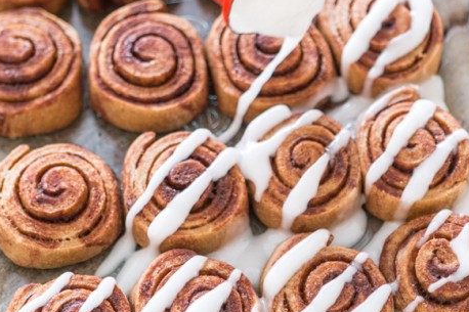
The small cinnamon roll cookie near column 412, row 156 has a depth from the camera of 608 millimetres.
